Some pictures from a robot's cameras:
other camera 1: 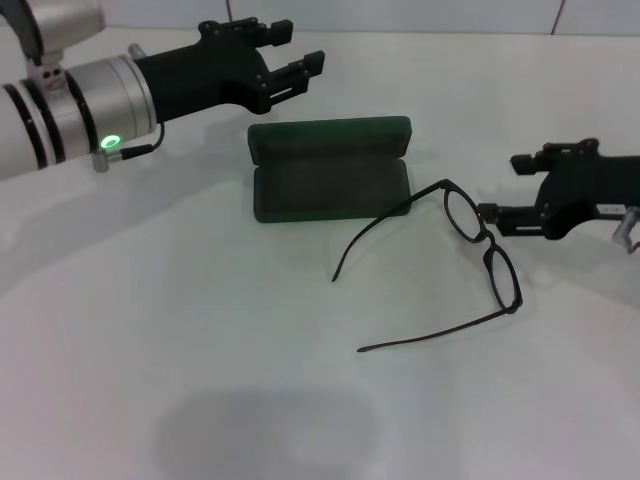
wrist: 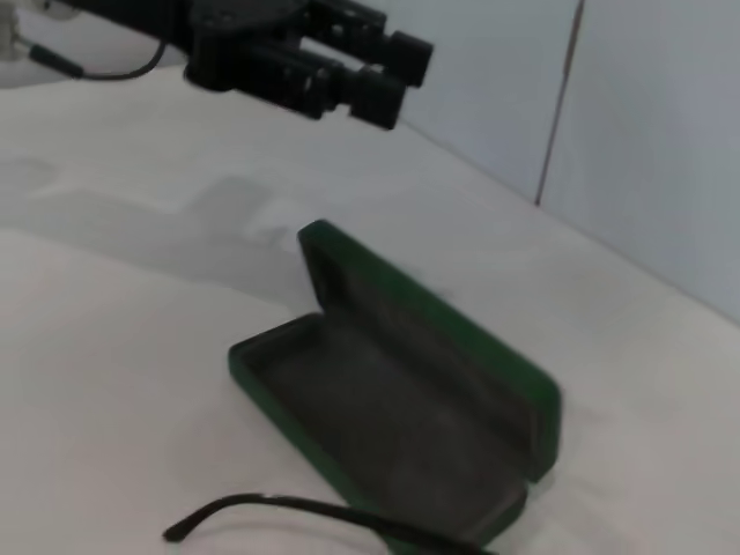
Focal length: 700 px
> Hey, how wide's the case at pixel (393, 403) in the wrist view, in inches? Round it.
about 4 inches
